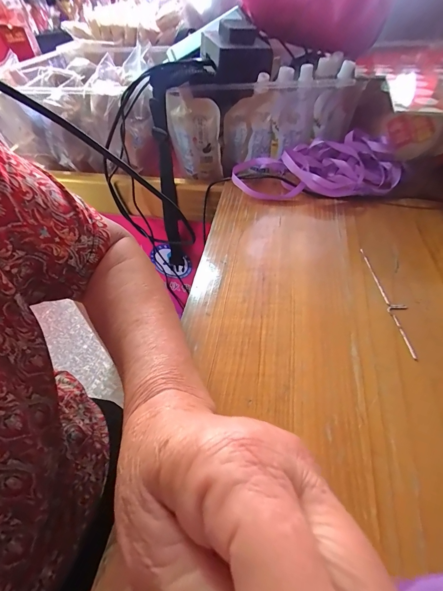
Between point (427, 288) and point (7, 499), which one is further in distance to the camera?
point (427, 288)

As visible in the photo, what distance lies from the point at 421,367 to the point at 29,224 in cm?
28.8

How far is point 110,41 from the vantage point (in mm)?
657

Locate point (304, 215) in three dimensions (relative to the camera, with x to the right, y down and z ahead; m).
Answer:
(0.098, -0.093, 0.353)

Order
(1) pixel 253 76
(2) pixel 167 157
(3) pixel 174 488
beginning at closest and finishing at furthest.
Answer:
(3) pixel 174 488, (1) pixel 253 76, (2) pixel 167 157

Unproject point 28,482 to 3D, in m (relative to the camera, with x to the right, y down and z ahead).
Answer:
(-0.148, 0.143, 0.231)

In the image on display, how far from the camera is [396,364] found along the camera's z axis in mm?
219

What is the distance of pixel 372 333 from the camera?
0.774 ft

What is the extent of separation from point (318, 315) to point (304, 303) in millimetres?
17

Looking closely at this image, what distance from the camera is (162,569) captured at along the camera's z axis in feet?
0.279

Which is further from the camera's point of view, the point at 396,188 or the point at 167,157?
the point at 167,157

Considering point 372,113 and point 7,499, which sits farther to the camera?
point 372,113

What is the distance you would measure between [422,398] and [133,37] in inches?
32.14

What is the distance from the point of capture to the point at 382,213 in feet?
1.137

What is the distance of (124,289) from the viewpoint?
23.2cm

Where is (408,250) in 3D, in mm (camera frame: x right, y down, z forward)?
(184, -44, 297)

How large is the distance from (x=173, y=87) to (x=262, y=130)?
0.135 m

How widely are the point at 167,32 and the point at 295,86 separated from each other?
17.18 inches

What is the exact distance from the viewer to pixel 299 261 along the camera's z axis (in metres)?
0.299

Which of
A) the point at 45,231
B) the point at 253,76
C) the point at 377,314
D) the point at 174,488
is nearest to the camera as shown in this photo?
the point at 174,488

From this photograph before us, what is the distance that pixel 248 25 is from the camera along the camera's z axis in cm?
40.8

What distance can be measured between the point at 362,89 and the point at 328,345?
359mm

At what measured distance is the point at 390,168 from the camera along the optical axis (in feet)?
1.233
